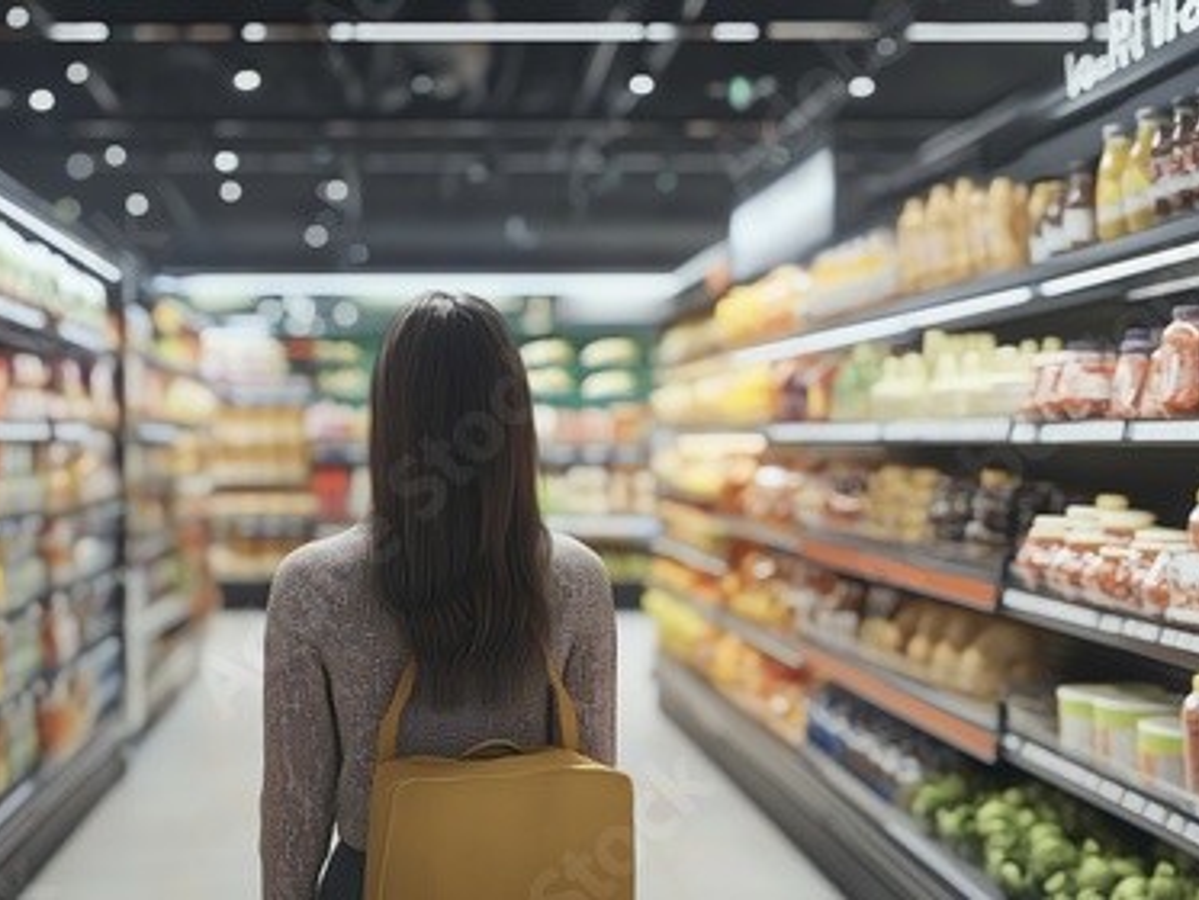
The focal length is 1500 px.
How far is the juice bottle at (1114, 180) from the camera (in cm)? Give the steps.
Edge pixels: (1114, 124), (1110, 239)
Real size ≈ 28.0 cm
Apparent size = sqrt((1114 - 1110)^2 + (239 - 124)^2) = 115 px
Depth = focal length * real size / apparent size = 1500 * 28.0 / 115 = 365.2 cm
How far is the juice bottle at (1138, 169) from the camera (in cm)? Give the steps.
Edge pixels: (1144, 109), (1138, 231)
Real size ≈ 28.3 cm
Apparent size = sqrt((1144 - 1138)^2 + (231 - 109)^2) = 122 px
Depth = focal length * real size / apparent size = 1500 * 28.3 / 122 = 348.0 cm
